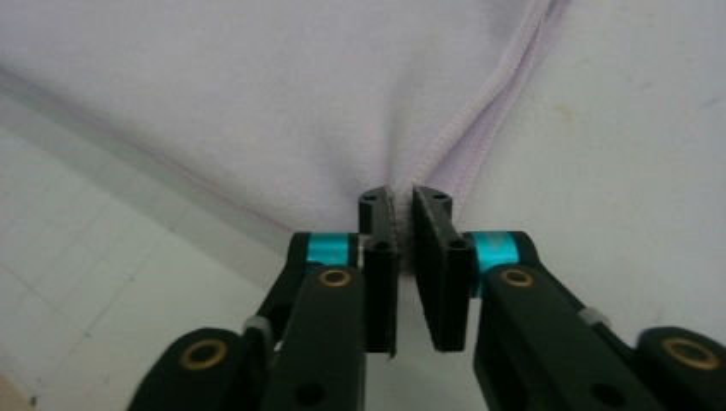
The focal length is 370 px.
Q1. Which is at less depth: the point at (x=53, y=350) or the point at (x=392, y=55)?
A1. The point at (x=53, y=350).

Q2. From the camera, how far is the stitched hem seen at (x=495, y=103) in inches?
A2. 6.2 inches.

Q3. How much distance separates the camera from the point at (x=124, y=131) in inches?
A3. 7.3 inches.

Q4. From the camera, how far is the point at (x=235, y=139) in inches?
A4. 6.4 inches.

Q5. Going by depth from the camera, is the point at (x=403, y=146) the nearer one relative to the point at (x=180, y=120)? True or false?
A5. True.

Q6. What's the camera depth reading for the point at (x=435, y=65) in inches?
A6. 6.6 inches.

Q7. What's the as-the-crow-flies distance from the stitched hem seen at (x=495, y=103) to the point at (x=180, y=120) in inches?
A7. 5.6 inches.

